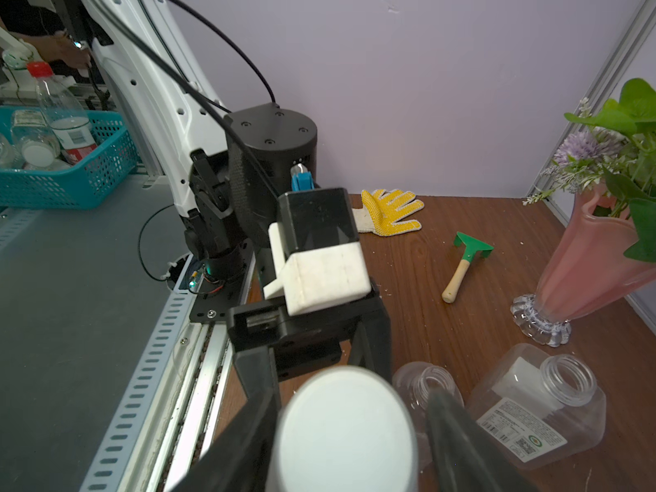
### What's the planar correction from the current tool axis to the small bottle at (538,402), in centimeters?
right 18.7 cm, down 15.3 cm

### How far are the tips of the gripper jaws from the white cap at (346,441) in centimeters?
2.5 cm

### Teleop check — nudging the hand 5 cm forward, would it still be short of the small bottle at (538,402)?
yes

